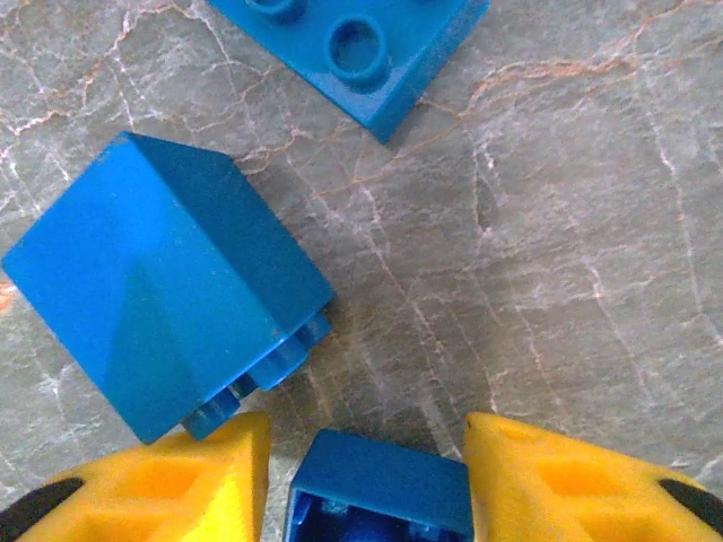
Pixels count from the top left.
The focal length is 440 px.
[INFO] the blue lego at (379, 486) depth (from camera) (mm): 82
[INFO] the point at (27, 154) depth estimate (mm): 102
[INFO] depth of the point at (145, 358) (mm): 67
[INFO] d(the point at (444, 63), the blue lego at (379, 486)) (mm): 80
[INFO] Euclidean the point at (650, 286)–the point at (145, 358) (mm): 90
[INFO] distance from camera to the point at (681, 31) (mm): 76
[INFO] distance camera to the point at (219, 234) (mm): 67
